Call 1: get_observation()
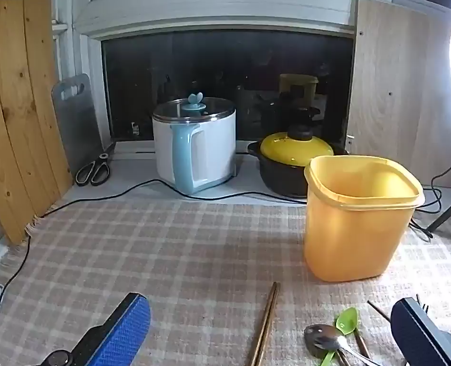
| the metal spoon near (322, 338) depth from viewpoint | 283 mm |
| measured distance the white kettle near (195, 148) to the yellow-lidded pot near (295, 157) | 180 mm |
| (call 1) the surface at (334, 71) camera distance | 639 mm |
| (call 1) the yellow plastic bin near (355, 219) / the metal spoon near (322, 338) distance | 141 mm |
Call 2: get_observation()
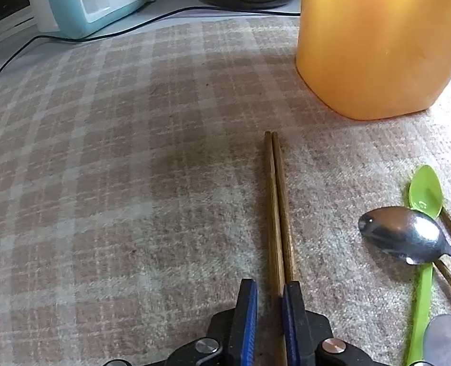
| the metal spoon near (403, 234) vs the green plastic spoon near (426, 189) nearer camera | The metal spoon |
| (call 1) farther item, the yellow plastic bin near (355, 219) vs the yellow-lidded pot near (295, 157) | The yellow-lidded pot |
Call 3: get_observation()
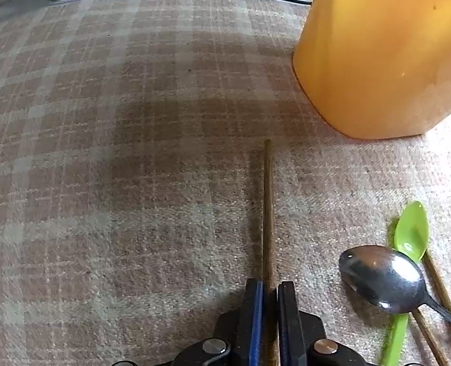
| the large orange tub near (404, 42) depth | 108 mm |
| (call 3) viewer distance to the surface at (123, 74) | 177 mm |
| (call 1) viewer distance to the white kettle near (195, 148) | 529 mm |
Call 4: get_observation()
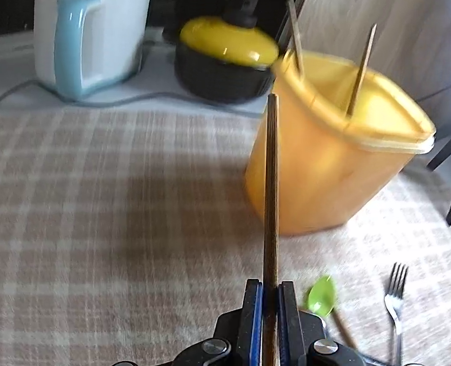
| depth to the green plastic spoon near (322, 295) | 234 mm |
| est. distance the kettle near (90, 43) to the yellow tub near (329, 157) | 303 mm |
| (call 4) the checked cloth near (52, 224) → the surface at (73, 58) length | 183 mm |
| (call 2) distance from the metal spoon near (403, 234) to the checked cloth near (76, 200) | 187 mm |
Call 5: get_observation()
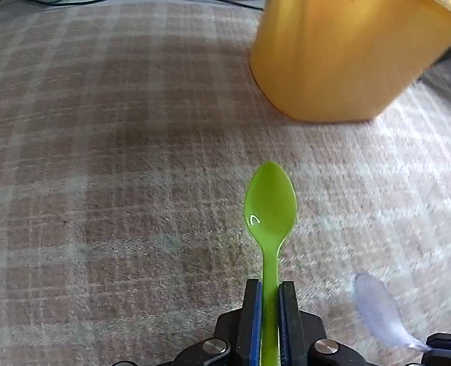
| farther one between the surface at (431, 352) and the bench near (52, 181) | The bench near (52, 181) |
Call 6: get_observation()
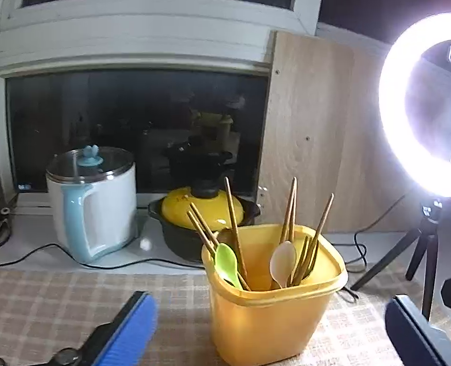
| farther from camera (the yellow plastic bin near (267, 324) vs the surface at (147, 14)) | The surface at (147, 14) |
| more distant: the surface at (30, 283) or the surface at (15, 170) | The surface at (15, 170) |
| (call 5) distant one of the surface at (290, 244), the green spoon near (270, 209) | The surface at (290, 244) |
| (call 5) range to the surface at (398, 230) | 183 mm |
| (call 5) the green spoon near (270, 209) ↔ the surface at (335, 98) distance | 110 mm |
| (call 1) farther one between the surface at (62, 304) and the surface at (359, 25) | The surface at (359, 25) |
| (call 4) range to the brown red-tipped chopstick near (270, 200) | 120 mm |
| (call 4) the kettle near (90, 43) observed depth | 303 mm |
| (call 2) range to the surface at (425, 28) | 122 mm |
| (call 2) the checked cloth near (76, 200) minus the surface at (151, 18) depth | -146 mm |
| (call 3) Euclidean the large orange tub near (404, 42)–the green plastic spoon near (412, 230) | 106 mm |
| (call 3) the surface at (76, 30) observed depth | 197 mm |
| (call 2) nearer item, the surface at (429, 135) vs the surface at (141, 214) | The surface at (141, 214) |
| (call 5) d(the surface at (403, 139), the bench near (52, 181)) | 286 mm |
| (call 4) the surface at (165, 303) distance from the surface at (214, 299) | 38 mm |
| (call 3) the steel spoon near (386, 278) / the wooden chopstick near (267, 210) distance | 69 mm |
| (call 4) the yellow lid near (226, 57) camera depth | 347 mm |
